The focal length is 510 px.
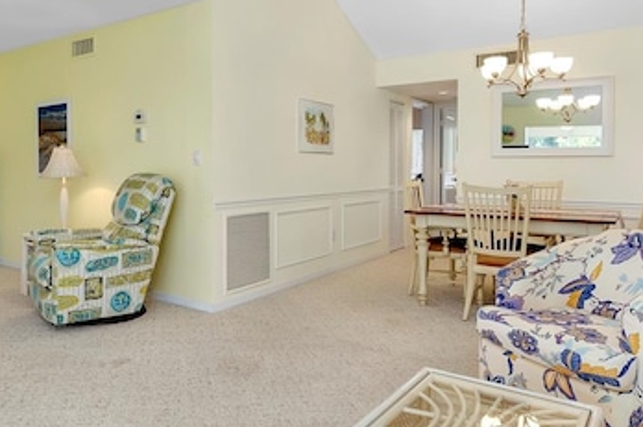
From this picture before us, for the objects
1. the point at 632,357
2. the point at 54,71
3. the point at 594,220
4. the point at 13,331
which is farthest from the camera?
the point at 54,71

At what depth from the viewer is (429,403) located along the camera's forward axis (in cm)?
168

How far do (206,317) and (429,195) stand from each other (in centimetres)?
599

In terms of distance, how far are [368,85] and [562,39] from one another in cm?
201

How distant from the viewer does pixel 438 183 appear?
354 inches

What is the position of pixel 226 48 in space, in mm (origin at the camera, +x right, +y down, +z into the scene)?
(-782, -1337, 3996)

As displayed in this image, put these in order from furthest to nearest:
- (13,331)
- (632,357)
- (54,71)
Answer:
1. (54,71)
2. (13,331)
3. (632,357)

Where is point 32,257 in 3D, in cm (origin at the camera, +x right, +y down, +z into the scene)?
(-229, 35, 376)

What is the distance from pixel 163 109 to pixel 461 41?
11.3ft

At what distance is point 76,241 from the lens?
3901 mm

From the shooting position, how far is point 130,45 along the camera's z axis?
4281 millimetres

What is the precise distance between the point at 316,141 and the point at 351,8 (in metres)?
1.59

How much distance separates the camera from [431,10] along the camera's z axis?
212 inches

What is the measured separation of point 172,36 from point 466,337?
3.17 meters

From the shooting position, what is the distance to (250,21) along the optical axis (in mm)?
4240

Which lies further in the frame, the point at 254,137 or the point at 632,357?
the point at 254,137

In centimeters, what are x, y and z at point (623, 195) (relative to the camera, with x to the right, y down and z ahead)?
(285, -20, 542)

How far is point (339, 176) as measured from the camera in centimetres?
569

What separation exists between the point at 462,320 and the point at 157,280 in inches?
96.4

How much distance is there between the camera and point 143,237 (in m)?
3.83

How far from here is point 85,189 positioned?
4.71m

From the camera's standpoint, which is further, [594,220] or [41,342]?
[594,220]

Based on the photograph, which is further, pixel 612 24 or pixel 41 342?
pixel 612 24
